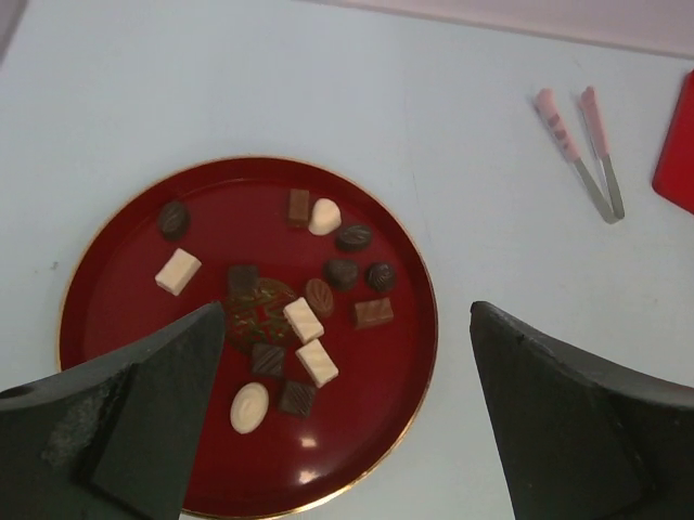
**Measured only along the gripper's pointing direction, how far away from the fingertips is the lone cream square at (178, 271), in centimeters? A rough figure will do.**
For the fingertips to be even with the lone cream square at (178, 271), the arm must advance 14 cm.

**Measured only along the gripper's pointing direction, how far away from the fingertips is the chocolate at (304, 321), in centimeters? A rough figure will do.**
For the fingertips to be even with the chocolate at (304, 321), the arm must advance 11 cm.

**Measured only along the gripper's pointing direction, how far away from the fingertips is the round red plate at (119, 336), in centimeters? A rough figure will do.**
For the fingertips to be even with the round red plate at (119, 336), the arm must advance 9 cm.

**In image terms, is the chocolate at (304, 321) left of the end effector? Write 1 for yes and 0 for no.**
1

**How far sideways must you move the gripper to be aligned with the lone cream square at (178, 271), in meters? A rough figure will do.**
The horizontal offset in the image from the tool tip to the lone cream square at (178, 271) is 0.14 m left.

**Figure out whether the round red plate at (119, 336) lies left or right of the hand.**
The round red plate at (119, 336) is positioned to the gripper's left.

